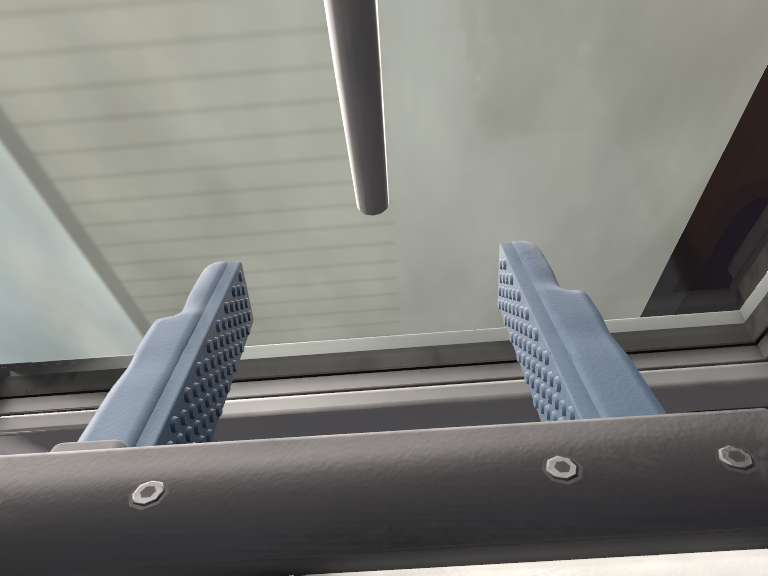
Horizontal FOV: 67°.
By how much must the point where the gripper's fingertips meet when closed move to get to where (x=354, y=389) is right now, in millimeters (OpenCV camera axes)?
(-24, 96, 370)

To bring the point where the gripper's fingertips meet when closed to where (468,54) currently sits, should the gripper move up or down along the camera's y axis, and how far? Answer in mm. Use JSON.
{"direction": "up", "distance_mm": 845}

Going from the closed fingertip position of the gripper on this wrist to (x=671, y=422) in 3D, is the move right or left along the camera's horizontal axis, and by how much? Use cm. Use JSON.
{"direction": "right", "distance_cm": 4.1}

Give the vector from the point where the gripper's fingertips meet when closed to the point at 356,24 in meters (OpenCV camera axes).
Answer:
(-0.006, -0.084, 0.023)

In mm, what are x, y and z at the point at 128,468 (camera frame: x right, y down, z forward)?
(-33, 23, 74)

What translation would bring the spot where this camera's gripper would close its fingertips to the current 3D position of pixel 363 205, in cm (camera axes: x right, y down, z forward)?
(-0.6, -3.5, 9.3)

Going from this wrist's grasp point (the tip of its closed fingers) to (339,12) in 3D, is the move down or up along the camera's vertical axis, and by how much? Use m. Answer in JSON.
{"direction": "up", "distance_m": 0.087}

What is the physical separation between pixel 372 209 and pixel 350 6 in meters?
0.09

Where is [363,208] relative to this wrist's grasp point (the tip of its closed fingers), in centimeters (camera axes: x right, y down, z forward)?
(-0.6, -3.4, 9.5)

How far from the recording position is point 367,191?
24.8 centimetres

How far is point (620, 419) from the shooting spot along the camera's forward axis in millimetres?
76

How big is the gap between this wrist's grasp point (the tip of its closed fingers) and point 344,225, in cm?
261.1

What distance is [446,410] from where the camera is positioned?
0.53 m

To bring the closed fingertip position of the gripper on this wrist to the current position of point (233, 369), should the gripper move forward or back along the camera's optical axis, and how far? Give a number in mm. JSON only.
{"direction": "back", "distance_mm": 19}

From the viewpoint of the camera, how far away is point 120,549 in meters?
0.06

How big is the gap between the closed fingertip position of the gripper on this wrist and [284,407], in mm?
389

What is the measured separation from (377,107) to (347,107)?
11mm

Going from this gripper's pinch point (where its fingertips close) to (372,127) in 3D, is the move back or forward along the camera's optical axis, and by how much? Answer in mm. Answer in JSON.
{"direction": "forward", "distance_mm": 57}

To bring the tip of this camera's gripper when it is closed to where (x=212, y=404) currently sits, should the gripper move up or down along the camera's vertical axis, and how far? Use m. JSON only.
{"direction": "down", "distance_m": 0.027}
